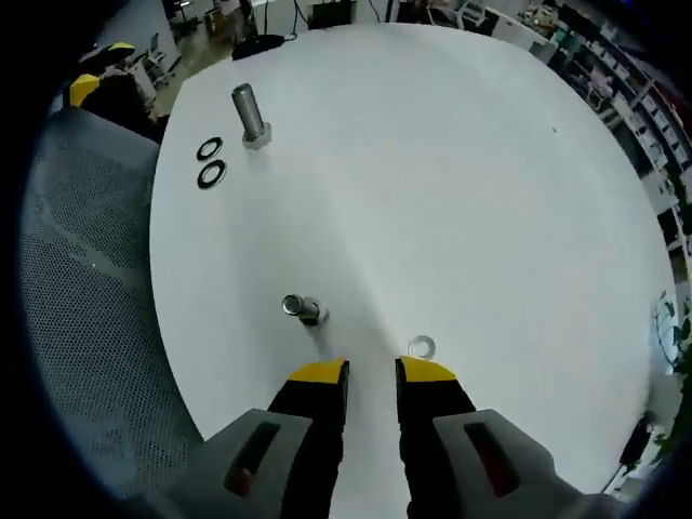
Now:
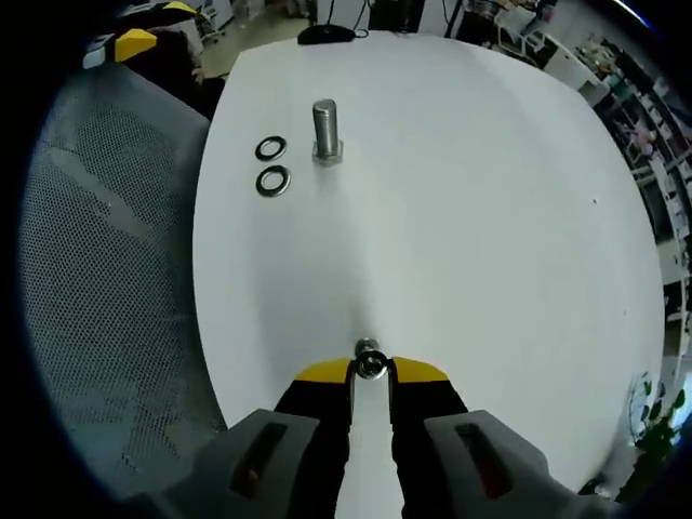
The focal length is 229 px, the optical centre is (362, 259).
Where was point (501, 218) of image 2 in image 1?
[447, 155]
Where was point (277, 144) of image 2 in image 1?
[214, 143]
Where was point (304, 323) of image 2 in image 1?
[248, 299]
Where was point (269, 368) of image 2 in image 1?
[223, 356]
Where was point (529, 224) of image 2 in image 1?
[483, 156]
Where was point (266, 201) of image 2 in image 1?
[206, 193]
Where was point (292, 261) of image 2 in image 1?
[231, 239]
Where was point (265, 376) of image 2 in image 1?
[220, 367]
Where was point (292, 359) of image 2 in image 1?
[242, 341]
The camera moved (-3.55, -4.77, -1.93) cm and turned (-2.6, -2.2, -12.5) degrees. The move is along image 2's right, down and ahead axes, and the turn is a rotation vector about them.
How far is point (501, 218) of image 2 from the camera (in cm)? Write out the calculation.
In image 1: (447, 155)
Lens distortion: too large to triangulate
Estimated depth ≈ 21.2 cm
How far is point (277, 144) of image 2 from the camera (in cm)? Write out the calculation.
In image 1: (214, 143)
Lens distortion: too large to triangulate
Estimated depth ≈ 21.7 cm
